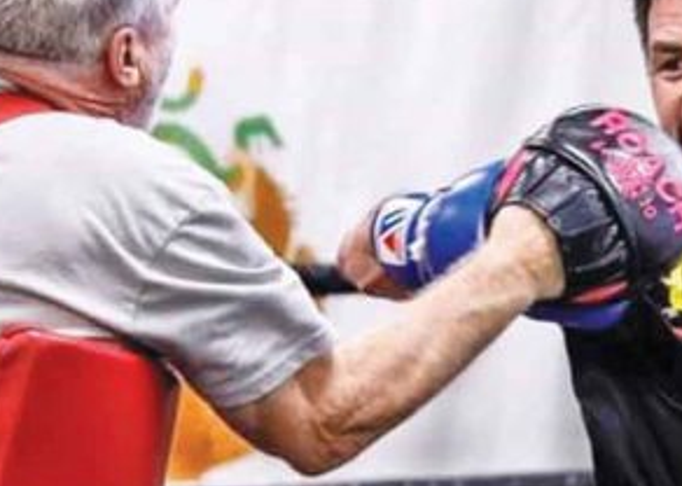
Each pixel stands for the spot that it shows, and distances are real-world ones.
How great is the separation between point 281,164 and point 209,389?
172cm

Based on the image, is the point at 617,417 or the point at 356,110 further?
the point at 356,110

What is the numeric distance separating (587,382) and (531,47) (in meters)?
1.27

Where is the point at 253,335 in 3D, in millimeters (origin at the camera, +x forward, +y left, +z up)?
(1851, 64, -67)

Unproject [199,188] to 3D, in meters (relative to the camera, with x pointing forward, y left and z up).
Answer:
(1.83, 0.10, 0.04)

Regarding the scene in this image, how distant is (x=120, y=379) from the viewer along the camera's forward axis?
1.78m

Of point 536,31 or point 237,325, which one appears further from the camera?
point 536,31

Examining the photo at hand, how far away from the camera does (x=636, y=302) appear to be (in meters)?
2.52

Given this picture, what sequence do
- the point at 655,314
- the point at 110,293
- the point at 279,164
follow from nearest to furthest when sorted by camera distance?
the point at 110,293 → the point at 655,314 → the point at 279,164

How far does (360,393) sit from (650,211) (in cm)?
36

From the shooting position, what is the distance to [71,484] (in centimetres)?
176

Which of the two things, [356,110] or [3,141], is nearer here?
[3,141]

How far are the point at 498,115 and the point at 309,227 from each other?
0.35 m

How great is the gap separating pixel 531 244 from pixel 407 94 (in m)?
1.63

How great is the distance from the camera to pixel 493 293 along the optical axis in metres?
2.00

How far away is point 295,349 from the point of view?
73.7 inches

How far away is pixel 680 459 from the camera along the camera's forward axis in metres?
2.49

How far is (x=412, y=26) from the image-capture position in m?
3.67

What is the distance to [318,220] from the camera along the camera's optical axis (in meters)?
3.60

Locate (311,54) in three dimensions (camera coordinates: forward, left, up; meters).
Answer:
(3.59, 0.04, 0.26)

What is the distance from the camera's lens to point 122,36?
1.88 meters

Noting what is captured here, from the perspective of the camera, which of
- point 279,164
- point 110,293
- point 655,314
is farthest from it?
point 279,164

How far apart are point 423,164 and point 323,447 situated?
1.79m
